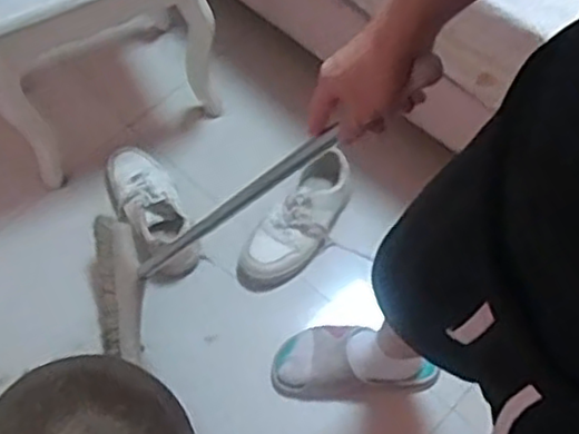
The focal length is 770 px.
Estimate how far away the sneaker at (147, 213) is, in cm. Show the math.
Edges: (121, 148), (180, 278)
True size across the view: about 26.3 cm
Size in the image = sqrt((180 - 121)^2 + (278 - 148)^2) = 143 px
Depth = focal length * true size / size in the image = 770 * 26.3 / 143 = 141.6 cm
